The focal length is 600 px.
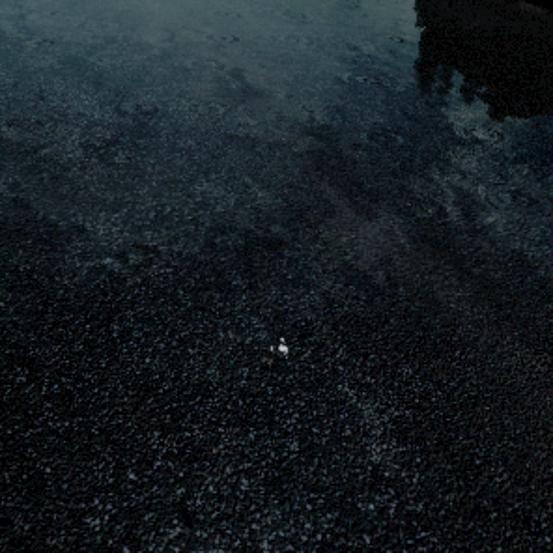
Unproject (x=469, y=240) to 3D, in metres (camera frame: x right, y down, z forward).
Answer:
(0.75, -0.13, 2.34)

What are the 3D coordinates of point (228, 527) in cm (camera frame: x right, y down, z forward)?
(-10, 54, 120)

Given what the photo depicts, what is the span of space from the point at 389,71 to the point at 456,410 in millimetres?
3107

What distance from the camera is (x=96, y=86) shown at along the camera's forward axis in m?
3.42

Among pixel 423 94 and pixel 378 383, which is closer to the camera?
pixel 378 383

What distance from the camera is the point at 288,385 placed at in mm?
1582

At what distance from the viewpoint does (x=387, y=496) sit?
130cm

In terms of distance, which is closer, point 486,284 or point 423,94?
point 486,284

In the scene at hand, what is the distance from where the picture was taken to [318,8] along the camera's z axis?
559cm

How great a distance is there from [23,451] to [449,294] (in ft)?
4.56

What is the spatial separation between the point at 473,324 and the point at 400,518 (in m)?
0.81

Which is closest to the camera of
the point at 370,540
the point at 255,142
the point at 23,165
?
the point at 370,540

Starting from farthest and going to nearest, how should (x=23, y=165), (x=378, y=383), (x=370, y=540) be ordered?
(x=23, y=165) → (x=378, y=383) → (x=370, y=540)

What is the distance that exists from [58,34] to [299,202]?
8.55 feet

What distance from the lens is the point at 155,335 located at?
1.71 m

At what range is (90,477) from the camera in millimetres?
1285

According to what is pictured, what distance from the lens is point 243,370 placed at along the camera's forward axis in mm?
1618

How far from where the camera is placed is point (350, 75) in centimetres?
401

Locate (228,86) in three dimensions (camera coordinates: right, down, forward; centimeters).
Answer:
(-27, -105, 361)

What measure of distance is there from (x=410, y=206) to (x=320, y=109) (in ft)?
3.70

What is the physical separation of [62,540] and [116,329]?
68cm

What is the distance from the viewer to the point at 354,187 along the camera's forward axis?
8.67 ft
